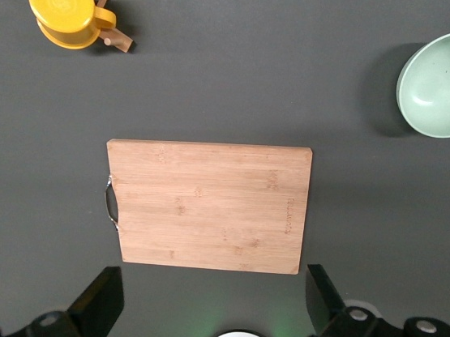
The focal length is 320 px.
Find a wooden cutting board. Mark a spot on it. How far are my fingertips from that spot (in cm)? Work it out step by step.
Where the fingertips would meet: at (215, 285), depth ≈ 16.4 cm
Wooden cutting board: at (209, 207), depth ≈ 53.7 cm
Ahead = object depth − fingertip depth = 53.7 − 16.4 = 37.3 cm
Right of the fingertips ≈ -3.3 cm
Down from the fingertips ≈ 0.7 cm
Distance = √(ahead² + right² + down²) = √(37.3² + (-3.3)² + 0.7²) = 37.5 cm
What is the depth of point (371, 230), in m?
0.54
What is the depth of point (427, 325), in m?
0.10
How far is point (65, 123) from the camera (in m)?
0.52
